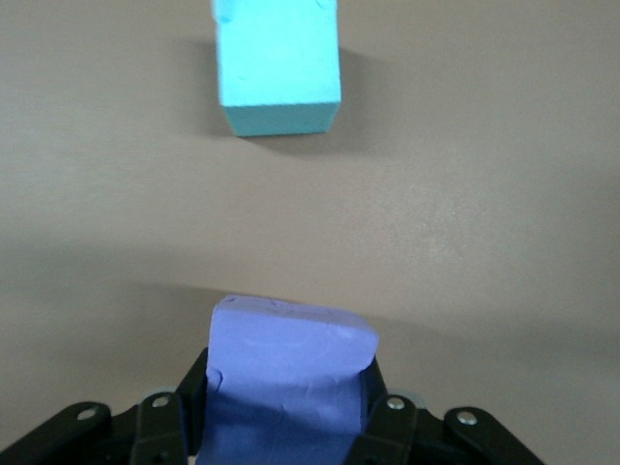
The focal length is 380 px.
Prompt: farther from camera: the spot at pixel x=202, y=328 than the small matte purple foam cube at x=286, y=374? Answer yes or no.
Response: Yes.

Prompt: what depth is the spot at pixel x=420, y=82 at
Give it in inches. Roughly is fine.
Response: It's 10 in away.

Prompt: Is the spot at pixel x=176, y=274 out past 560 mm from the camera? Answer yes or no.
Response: No.

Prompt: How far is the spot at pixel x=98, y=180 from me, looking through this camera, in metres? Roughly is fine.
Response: Somewhere near 0.24 m.

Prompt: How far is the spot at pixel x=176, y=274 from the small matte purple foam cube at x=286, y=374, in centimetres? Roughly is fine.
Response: roughly 14 cm

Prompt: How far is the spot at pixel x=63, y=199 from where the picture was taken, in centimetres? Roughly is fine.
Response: It's about 23 cm away.

